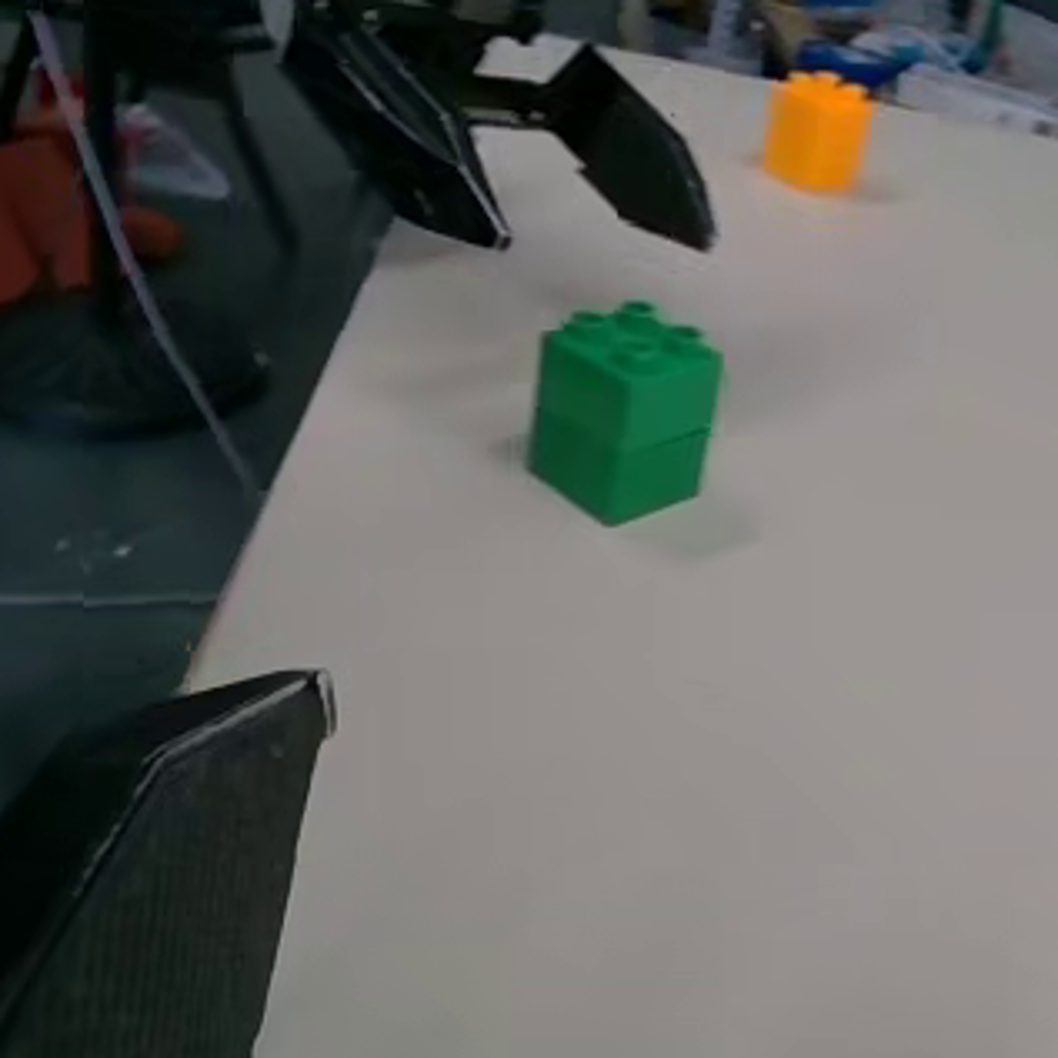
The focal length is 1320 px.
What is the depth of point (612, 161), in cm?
37.4
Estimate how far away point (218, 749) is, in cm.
8.1
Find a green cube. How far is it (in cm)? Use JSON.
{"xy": [632, 378], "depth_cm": 29.1}
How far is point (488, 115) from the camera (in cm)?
38.3
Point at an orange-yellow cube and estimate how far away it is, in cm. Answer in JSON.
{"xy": [816, 111], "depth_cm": 53.5}
